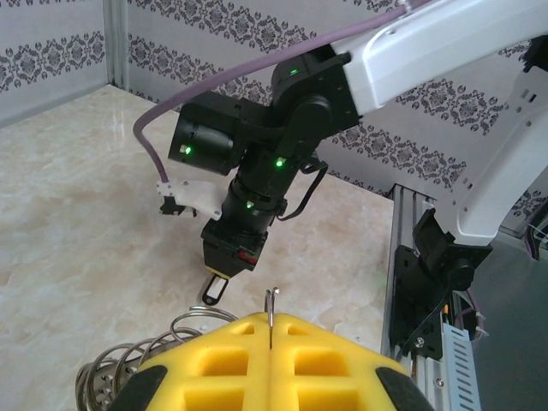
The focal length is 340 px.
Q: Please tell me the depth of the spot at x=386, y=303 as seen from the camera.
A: The depth is 49.7 cm.
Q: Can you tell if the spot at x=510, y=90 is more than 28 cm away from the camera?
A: yes
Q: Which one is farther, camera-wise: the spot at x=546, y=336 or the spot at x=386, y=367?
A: The farther one is the spot at x=546, y=336.
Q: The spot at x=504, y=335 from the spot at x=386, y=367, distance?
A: My estimate is 57.3 cm.
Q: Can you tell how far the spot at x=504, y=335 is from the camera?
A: Maybe 50.2 cm.
